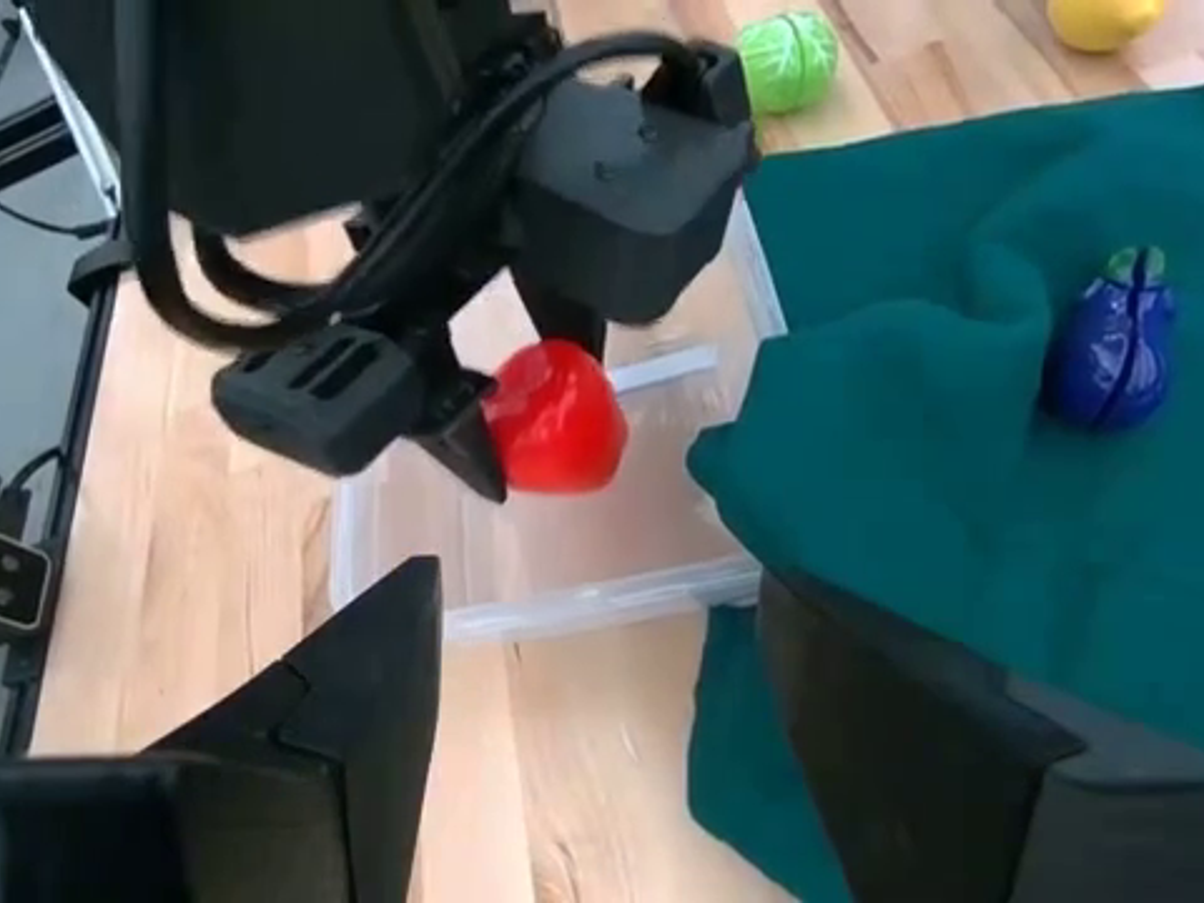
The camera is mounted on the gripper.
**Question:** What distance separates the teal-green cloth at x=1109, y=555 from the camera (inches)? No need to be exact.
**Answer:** 10

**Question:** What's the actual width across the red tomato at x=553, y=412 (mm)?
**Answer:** 47

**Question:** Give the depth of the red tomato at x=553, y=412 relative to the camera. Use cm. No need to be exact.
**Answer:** 29

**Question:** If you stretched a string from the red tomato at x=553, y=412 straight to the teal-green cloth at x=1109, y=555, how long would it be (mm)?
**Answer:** 188

